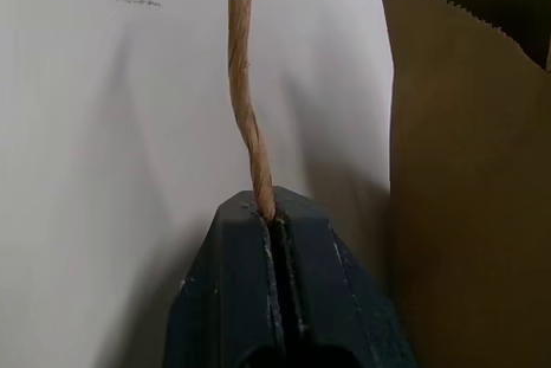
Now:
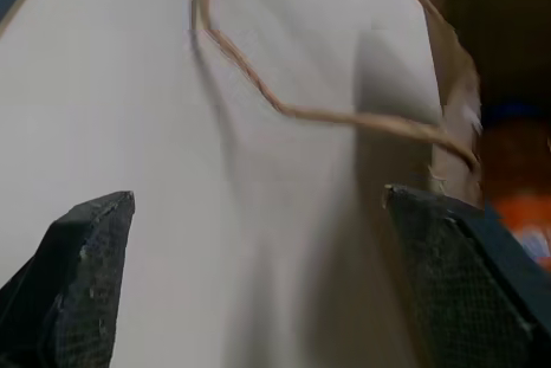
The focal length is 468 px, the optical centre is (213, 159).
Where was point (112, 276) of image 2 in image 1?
on the gripper
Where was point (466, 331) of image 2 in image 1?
on the gripper
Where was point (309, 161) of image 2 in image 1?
hidden
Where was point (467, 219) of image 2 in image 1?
on the gripper
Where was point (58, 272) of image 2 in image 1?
on the gripper
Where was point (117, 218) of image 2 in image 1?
on the gripper
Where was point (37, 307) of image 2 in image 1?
on the gripper
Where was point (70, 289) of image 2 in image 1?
on the gripper
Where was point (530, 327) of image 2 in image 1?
on the gripper
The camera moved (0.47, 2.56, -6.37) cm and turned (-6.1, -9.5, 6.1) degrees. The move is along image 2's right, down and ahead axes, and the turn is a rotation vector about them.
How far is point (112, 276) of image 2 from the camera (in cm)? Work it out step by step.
Same point in image 1: it moves with the camera, so can't triangulate
Estimated depth ≈ 8.8 cm
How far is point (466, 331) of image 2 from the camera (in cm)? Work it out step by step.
Same point in image 1: it moves with the camera, so can't triangulate
Estimated depth ≈ 7.1 cm
